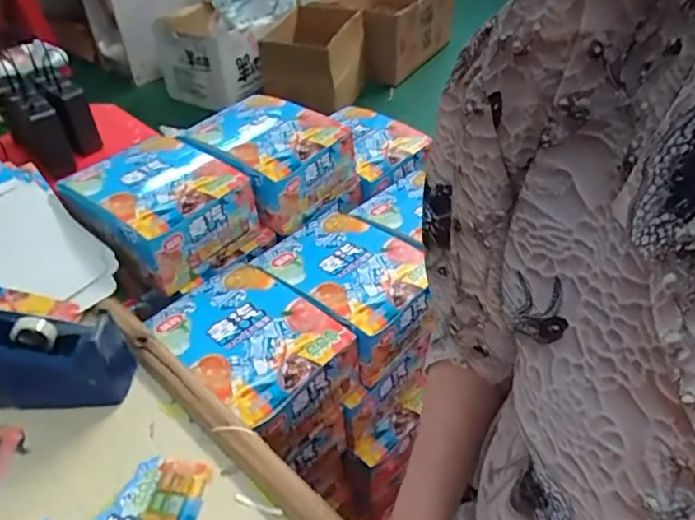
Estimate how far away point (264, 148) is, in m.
0.758
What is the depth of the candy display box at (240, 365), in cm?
64.6
